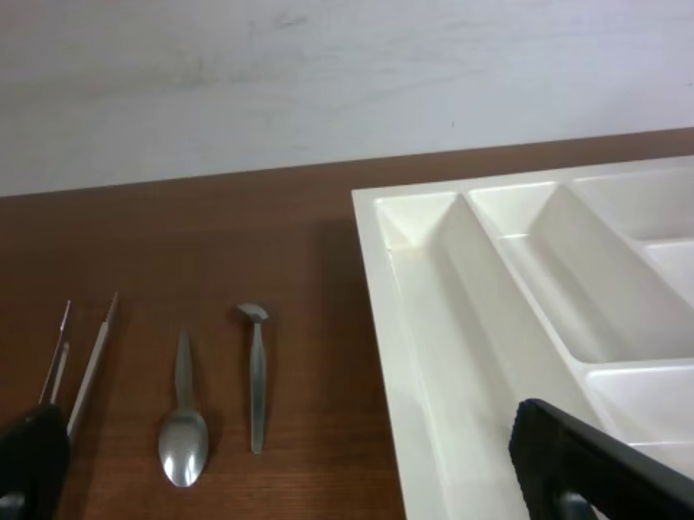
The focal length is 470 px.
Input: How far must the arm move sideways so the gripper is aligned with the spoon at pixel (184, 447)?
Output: left by 6.0 cm
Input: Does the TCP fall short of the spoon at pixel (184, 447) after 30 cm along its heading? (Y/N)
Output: N
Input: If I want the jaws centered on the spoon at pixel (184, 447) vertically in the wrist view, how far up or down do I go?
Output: down by 13.4 cm
